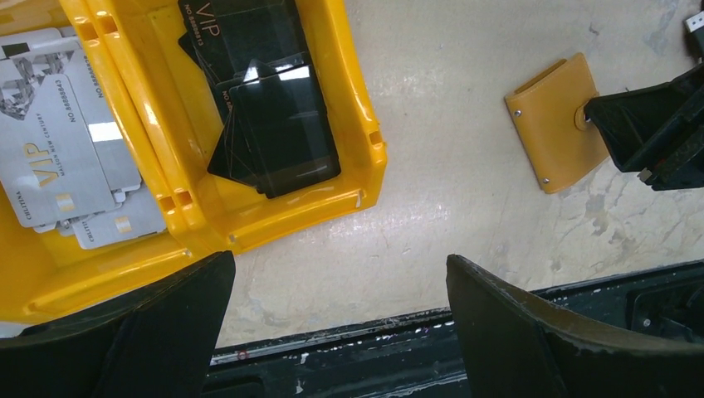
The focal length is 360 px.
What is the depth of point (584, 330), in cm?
7.3
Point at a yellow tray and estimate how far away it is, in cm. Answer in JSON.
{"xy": [60, 278], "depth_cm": 23.1}
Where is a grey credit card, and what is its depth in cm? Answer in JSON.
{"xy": [50, 163], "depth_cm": 21.7}
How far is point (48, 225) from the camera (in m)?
0.228
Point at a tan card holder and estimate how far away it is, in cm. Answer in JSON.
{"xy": [563, 143], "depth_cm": 32.0}
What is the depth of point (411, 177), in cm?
30.9
